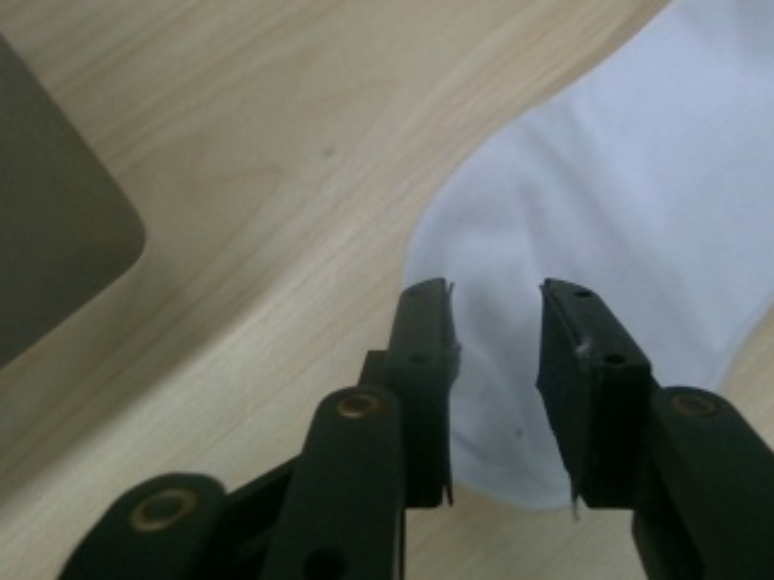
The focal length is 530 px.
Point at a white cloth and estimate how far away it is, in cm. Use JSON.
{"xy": [671, 187], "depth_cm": 15.5}
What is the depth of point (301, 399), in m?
0.142
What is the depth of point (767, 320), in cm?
15.4
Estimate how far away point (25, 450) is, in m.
0.135
